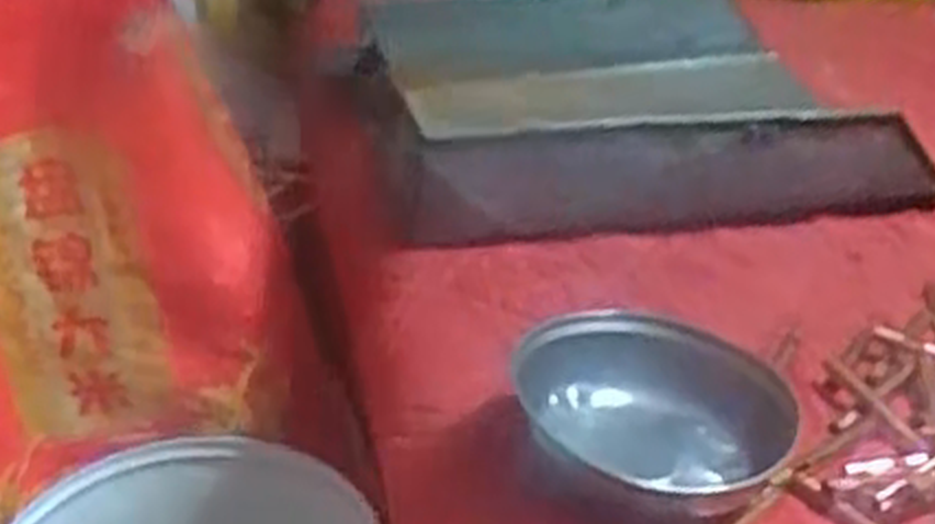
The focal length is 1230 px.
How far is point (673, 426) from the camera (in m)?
0.589
